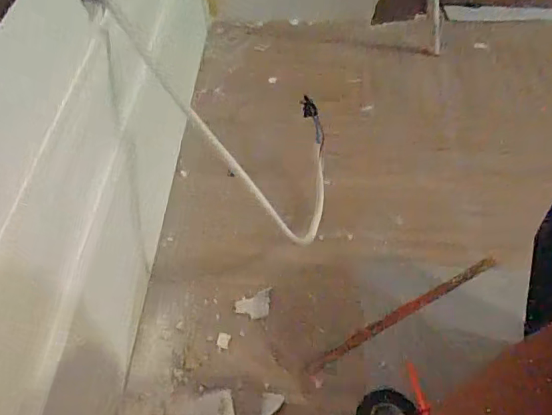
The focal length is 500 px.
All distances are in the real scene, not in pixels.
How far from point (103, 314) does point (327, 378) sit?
0.269m

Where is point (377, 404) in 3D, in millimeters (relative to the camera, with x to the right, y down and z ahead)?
(111, 214, 548)

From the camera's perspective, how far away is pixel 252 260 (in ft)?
2.147

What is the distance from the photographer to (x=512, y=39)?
98.0cm

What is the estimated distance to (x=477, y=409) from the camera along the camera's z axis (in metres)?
0.522

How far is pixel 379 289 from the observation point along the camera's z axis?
656mm

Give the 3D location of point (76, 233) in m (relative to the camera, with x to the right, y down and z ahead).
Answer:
(-0.232, 0.030, 0.586)

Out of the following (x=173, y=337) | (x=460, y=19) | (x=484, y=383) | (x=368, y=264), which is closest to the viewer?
(x=484, y=383)

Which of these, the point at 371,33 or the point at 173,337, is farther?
the point at 371,33

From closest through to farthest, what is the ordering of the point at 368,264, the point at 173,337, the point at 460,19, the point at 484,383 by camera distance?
the point at 484,383
the point at 173,337
the point at 368,264
the point at 460,19

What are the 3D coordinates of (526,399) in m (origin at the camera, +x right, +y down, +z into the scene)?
(0.257, 0.197, 0.516)

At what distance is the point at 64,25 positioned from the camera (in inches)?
18.41

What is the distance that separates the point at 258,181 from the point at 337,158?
149 millimetres

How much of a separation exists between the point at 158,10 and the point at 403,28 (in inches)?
19.17

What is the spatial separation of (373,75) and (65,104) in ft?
2.033

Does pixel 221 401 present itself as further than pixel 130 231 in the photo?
No

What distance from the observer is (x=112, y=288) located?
60.4 centimetres

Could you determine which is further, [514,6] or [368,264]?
[514,6]

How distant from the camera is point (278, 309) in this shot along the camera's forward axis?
62.8 cm

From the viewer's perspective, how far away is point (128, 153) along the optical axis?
0.573 m

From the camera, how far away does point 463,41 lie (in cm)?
95.5

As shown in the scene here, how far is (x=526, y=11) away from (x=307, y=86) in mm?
468

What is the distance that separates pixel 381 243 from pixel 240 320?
0.224 metres
